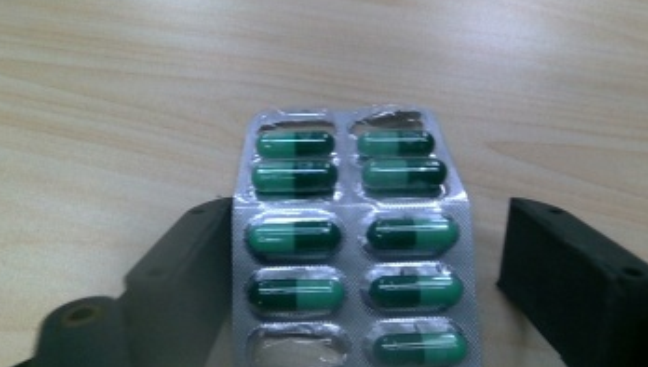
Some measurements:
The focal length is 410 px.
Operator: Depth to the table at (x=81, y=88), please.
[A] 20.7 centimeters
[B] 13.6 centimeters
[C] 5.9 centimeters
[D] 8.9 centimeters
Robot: [B]
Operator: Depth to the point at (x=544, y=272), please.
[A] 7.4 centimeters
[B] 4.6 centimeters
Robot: [A]
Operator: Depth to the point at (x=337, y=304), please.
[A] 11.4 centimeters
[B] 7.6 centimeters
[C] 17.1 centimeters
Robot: [B]
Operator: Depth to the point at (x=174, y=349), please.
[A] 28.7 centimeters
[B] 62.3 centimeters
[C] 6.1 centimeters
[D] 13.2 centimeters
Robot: [C]
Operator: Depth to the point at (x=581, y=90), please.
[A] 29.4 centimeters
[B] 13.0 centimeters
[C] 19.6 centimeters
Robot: [B]
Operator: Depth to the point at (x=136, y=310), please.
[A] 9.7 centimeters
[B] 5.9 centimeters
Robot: [B]
